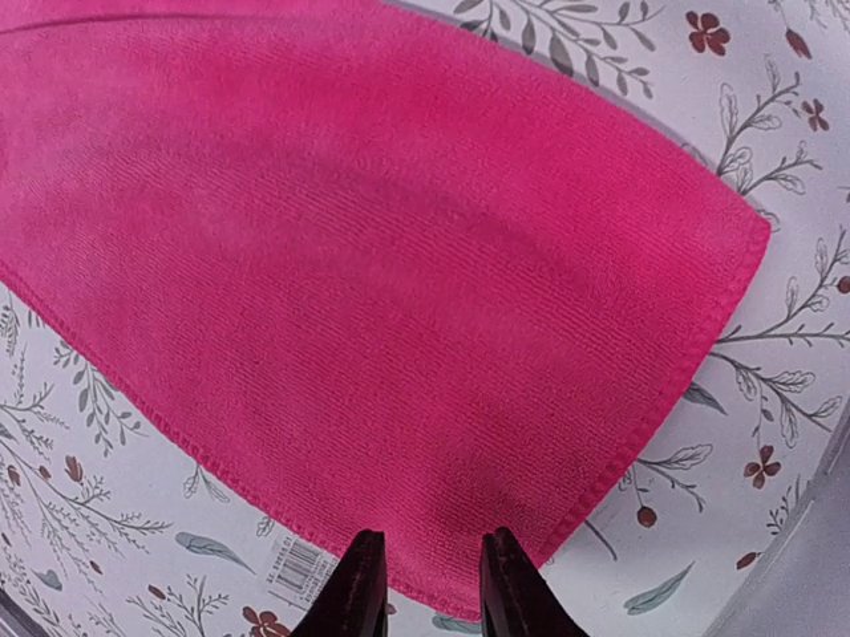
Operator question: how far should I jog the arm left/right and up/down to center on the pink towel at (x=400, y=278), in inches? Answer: left by 0.3, then up by 1.8
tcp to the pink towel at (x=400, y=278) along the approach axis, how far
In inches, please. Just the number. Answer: 1.8
